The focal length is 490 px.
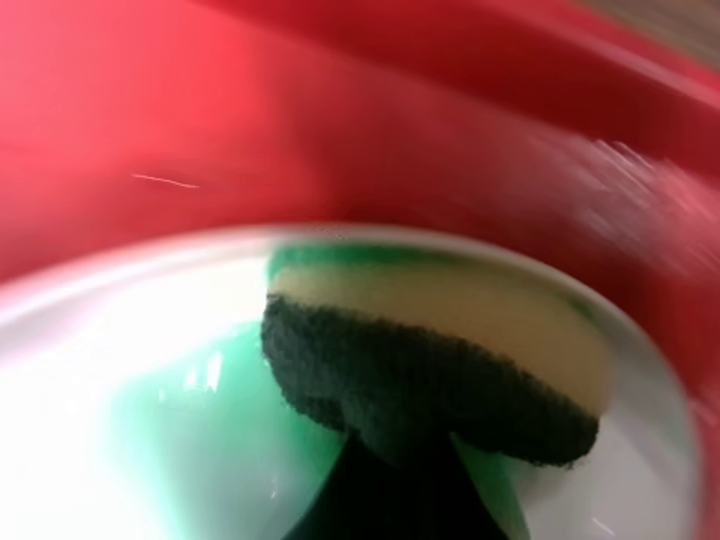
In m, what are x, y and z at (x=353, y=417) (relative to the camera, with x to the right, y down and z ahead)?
(-0.001, 0.026, 0.087)

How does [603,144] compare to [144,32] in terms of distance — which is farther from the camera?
[603,144]

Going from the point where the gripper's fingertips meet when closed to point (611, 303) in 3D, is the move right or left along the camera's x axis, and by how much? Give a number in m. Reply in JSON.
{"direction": "right", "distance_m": 0.051}

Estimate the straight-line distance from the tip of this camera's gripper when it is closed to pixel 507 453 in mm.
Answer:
29

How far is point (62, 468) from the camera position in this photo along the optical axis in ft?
0.300

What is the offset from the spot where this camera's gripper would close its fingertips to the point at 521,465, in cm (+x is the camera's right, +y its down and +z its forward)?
(3.1, 1.2, 1.5)

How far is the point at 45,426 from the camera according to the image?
88mm

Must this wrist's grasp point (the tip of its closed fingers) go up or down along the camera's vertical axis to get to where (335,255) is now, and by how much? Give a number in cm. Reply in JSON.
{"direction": "up", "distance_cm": 3.6}

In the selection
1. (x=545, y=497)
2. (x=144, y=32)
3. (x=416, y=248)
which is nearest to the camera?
(x=144, y=32)

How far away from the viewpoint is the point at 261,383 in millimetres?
94

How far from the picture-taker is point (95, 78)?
0.232 ft

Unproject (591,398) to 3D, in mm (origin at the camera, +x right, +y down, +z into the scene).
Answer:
(55, 30, 111)

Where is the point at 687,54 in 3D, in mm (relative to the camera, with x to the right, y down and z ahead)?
(66, -44, 93)

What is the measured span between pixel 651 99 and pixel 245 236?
0.078 m

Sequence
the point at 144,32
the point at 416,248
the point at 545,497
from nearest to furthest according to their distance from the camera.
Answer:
1. the point at 144,32
2. the point at 416,248
3. the point at 545,497

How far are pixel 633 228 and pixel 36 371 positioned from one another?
11.7 centimetres

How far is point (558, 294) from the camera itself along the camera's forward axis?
103 mm

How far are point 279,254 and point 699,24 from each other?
9.4 cm

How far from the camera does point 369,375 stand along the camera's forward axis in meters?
0.085

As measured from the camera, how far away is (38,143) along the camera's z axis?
7.2 cm

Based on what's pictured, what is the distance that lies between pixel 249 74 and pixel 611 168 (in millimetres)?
71

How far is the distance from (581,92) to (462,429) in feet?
0.220

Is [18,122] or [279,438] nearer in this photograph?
[18,122]

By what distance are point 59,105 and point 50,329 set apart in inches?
1.38

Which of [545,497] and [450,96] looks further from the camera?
[545,497]

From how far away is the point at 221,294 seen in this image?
86 millimetres

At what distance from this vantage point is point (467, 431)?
94 millimetres
